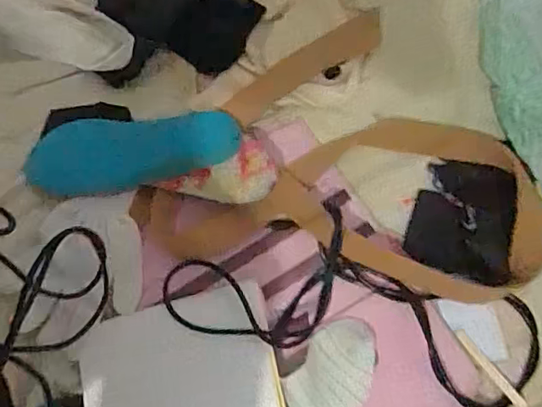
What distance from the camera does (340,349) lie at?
0.506 meters

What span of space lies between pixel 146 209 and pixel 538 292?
0.409 meters

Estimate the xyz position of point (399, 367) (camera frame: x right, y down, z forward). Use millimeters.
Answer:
(129, 164, 530)

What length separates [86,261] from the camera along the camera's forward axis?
569mm

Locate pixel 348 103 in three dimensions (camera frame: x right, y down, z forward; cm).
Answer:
(8.6, -11.1, 58.5)

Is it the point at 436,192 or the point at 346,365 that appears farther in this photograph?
the point at 436,192

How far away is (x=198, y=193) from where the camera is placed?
1.748 ft

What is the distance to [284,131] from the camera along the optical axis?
581 mm

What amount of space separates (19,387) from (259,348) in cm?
23.5

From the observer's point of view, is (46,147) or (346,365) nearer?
(346,365)

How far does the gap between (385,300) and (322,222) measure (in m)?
0.102

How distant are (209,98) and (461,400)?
1.319ft

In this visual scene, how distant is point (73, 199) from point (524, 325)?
47.9cm

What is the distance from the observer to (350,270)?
537 mm

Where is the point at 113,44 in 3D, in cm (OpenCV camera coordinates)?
(-13.6, -13.7, 45.7)

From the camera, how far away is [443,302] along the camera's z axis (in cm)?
53.2

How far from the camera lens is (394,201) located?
1.869 ft

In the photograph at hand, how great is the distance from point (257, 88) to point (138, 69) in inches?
6.25

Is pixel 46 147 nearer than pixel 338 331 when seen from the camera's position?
No

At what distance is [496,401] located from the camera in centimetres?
51.4

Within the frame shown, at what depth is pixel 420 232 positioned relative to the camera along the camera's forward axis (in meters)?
0.557
